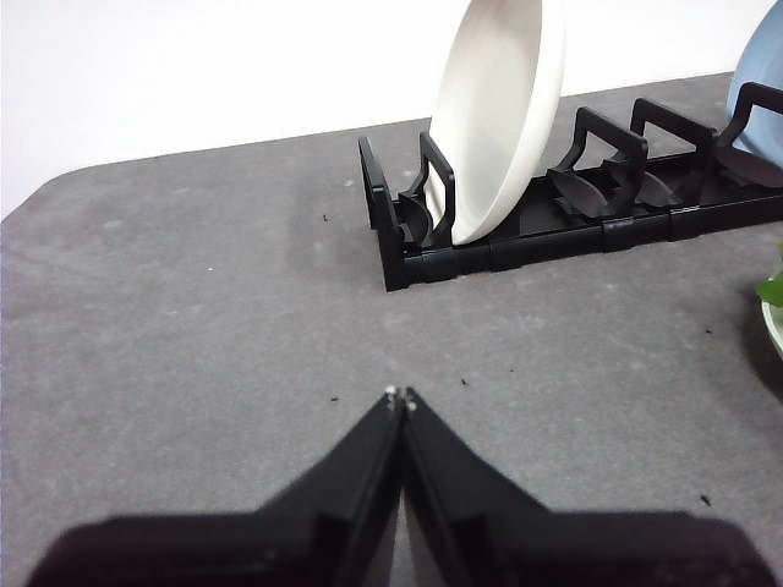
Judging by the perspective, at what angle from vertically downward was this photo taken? roughly 57°
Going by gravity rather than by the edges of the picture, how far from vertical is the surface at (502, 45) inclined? roughly 16°
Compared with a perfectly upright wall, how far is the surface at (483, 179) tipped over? roughly 34°
